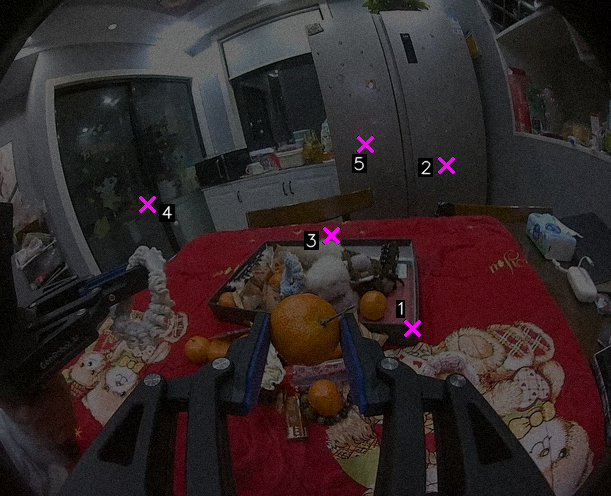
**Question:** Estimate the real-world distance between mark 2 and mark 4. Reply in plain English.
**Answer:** ~214.1 centimetres

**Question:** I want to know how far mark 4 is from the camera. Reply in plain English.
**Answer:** I'd estimate 160.0 centimetres.

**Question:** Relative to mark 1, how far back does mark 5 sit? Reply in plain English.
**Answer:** That's about 89.6 centimetres.

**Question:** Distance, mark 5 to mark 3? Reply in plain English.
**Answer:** Roughly 84.3 centimetres in a straight line.

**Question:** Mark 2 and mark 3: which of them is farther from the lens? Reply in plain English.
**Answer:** That's mark 2.

